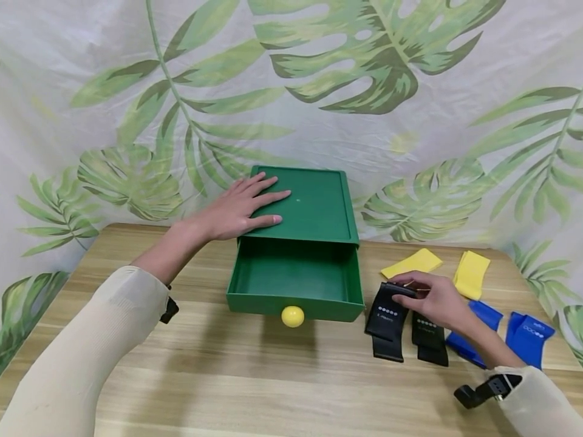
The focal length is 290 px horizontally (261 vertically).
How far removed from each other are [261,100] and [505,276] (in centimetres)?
68.2

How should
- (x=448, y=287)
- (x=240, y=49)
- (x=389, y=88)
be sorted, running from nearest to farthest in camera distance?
(x=240, y=49) < (x=389, y=88) < (x=448, y=287)

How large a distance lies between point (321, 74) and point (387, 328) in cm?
50.6

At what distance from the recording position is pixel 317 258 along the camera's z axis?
0.519m

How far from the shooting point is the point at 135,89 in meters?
0.421

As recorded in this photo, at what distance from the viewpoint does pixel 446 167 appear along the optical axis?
597 mm

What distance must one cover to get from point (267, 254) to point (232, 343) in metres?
0.201

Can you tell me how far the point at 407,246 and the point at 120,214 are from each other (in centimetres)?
70.9

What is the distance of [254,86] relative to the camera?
1.493 feet

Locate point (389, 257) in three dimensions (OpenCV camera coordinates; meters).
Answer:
(0.226, 0.101, 0.700)

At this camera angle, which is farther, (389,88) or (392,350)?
(392,350)

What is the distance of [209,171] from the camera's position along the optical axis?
0.579 m

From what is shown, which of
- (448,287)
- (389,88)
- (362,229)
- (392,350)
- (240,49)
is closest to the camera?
(240,49)

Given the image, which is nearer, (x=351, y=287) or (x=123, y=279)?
(x=123, y=279)

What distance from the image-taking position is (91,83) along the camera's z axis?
38.9 cm

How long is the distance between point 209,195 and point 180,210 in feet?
0.306

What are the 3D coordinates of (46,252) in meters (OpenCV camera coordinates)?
(-0.518, 0.079, 0.587)

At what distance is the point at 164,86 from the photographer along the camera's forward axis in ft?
1.428

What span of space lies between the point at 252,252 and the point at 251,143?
22.3cm

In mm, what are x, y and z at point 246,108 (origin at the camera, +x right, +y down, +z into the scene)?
(-76, -203, 485)

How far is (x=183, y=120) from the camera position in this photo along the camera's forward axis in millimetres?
483

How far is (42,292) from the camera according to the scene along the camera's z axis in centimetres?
58.8

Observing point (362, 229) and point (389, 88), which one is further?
point (362, 229)
